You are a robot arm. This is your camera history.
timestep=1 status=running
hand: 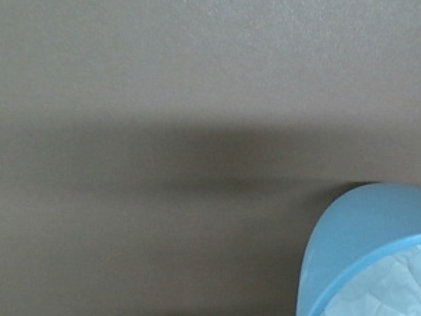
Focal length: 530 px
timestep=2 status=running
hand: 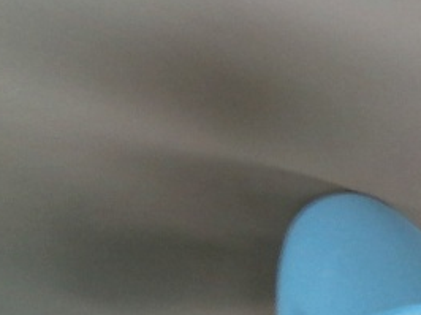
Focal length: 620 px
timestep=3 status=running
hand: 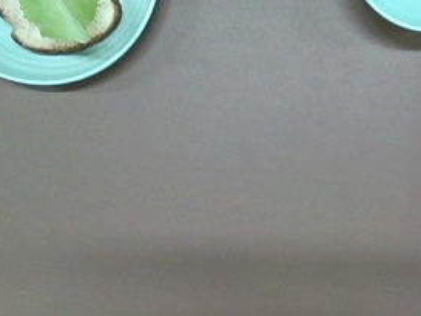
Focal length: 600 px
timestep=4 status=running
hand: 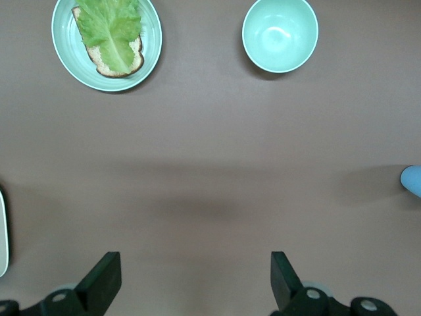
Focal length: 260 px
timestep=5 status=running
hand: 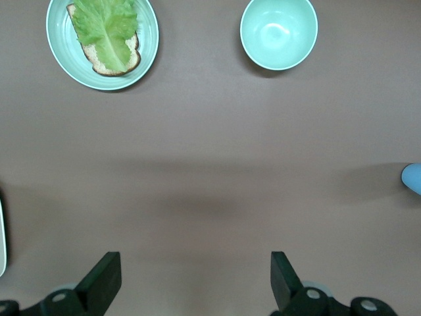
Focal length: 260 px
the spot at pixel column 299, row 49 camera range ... 18 inches
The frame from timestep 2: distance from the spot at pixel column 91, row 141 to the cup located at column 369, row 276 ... 5 inches
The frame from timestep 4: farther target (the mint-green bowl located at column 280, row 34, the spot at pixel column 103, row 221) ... the spot at pixel column 103, row 221
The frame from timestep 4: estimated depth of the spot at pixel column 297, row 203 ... 22 inches
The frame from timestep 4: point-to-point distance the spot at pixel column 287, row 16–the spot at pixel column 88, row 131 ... 18 inches
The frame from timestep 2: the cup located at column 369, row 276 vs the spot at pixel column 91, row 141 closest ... the cup located at column 369, row 276
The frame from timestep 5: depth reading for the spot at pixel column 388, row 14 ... 19 inches
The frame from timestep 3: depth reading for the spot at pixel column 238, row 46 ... 21 inches
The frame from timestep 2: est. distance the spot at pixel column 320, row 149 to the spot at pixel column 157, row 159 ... 3 inches
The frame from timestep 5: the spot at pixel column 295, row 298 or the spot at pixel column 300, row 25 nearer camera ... the spot at pixel column 295, row 298
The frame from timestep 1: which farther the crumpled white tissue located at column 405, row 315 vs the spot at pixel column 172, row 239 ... the spot at pixel column 172, row 239
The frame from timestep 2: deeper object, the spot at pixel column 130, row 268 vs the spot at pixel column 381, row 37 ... the spot at pixel column 130, row 268
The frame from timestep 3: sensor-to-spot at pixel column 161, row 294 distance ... 22 inches
